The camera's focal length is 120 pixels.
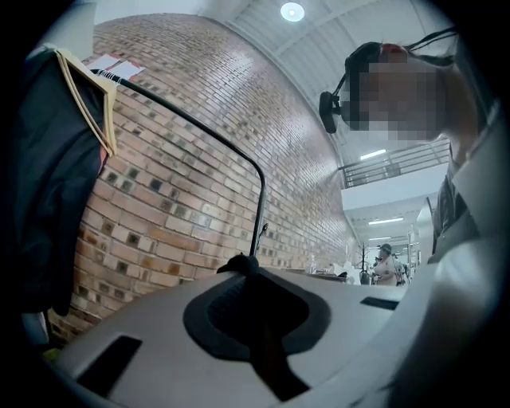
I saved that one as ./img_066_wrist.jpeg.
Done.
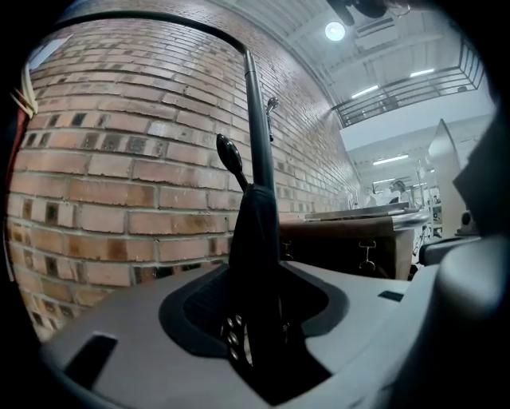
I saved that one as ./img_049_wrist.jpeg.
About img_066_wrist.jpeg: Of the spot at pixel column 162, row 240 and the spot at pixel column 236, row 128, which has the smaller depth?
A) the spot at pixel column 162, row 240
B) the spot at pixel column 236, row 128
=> A)
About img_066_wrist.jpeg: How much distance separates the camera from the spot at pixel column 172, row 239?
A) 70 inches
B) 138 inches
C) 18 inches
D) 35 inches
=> C)
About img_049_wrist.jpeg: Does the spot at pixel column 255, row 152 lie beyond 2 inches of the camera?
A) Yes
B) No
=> A)
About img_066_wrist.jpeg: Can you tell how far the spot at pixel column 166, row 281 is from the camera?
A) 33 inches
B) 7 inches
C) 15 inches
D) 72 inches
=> C)
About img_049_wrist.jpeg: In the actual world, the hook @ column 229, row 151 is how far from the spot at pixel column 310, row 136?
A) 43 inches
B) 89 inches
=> A)
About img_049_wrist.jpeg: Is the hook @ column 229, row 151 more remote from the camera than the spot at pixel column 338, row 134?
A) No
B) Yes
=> A)
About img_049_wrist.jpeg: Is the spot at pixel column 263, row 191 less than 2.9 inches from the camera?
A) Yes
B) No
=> B)
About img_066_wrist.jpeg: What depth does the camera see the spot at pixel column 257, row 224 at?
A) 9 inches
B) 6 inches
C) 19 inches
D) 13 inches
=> C)
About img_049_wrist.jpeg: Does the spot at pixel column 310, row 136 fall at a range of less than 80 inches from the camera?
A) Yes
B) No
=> A)
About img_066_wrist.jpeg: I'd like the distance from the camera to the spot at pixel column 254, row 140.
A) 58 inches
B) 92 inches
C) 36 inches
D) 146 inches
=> C)
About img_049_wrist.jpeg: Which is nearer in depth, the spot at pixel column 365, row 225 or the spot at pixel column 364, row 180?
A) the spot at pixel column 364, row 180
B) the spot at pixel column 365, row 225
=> B)
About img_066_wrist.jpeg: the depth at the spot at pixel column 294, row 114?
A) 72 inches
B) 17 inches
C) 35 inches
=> A)
